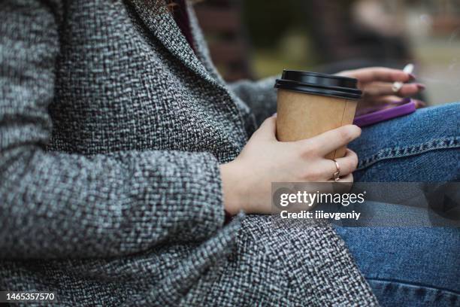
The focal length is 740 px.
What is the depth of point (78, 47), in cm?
70.6
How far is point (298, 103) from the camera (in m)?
0.750
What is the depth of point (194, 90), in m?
0.795
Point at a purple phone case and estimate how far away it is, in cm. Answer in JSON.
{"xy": [385, 114], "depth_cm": 88.9}
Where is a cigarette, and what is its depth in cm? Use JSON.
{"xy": [400, 83], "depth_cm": 96.9}
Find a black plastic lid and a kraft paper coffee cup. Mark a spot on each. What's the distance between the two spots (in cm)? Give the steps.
Black plastic lid: at (319, 84), depth: about 73.5 cm
Kraft paper coffee cup: at (314, 105), depth: about 74.3 cm
Gap in the image plane: about 2.1 cm
Depth gap = 74.3 - 73.5 = 0.8 cm
Straight-line distance = sqrt(gap in the image plane^2 + depth gap^2) = sqrt(2.1^2 + 0.8^2) = 2.2 cm
